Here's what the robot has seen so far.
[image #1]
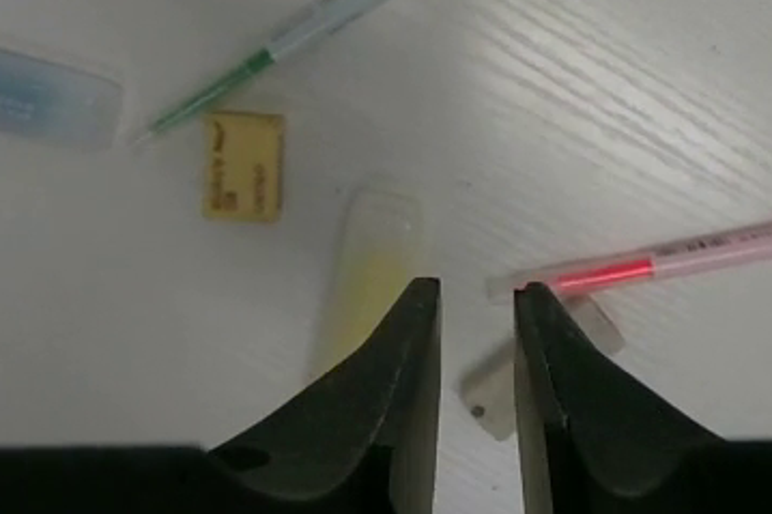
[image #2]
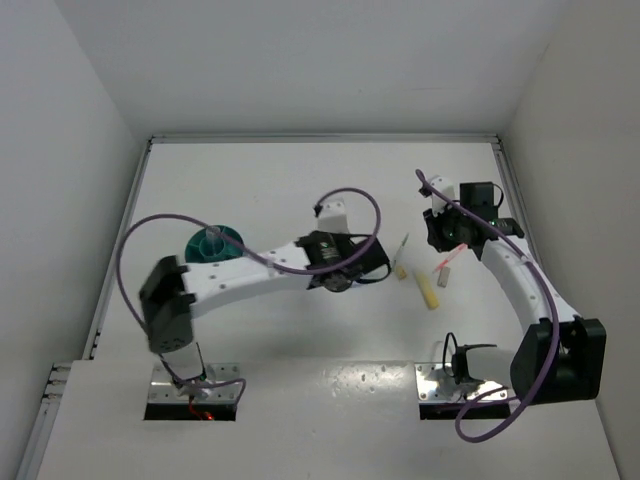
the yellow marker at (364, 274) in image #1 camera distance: 27.3 centimetres
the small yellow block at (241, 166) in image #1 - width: 2.2 centimetres
